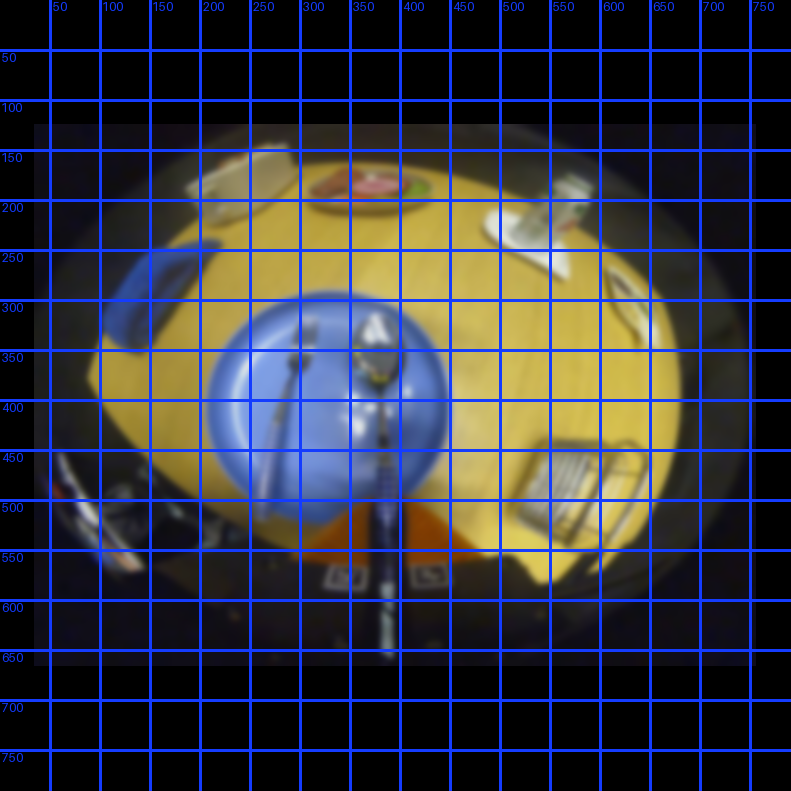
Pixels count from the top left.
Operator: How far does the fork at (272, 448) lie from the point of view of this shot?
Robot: 16.5cm
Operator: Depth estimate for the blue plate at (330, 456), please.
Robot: 18.7cm
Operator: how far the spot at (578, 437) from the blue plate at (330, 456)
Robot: 25.8cm
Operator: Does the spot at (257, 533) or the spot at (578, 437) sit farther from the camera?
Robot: the spot at (578, 437)
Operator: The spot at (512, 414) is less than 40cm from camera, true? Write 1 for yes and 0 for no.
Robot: 1
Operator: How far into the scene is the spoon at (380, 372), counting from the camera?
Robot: 17.6cm
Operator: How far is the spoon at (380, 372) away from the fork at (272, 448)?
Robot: 10.4cm
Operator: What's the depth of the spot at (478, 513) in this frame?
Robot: 19.4cm
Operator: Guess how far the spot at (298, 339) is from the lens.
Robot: 19.6cm
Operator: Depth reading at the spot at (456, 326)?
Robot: 22.3cm
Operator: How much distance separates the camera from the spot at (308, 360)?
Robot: 19.6cm
